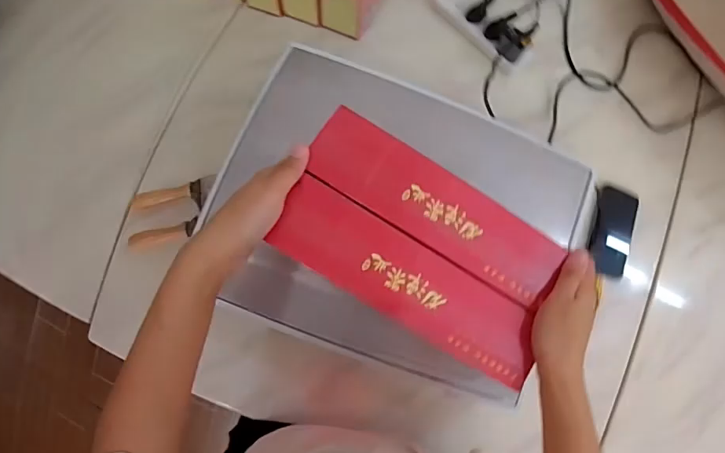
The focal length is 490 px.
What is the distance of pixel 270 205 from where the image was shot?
1.255 ft

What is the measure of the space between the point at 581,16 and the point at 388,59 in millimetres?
347

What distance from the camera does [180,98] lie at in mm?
677

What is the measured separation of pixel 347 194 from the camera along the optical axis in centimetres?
40.4

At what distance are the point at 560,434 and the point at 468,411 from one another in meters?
0.252

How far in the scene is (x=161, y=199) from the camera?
0.617 meters

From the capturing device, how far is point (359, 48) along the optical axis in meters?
0.695

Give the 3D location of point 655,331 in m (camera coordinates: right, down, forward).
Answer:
(0.450, 0.157, 0.639)

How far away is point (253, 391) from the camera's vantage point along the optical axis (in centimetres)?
64.0

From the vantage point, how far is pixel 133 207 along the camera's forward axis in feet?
2.084

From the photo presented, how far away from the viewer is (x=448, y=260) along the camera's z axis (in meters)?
0.398

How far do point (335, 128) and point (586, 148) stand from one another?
448 millimetres

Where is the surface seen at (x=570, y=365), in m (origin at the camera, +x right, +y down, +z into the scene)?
(0.167, 0.112, 0.355)

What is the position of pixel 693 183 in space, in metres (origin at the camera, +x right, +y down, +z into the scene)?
(0.548, -0.092, 0.680)

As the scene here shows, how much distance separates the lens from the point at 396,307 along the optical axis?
39.1 cm

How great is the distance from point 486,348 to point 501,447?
0.268 m
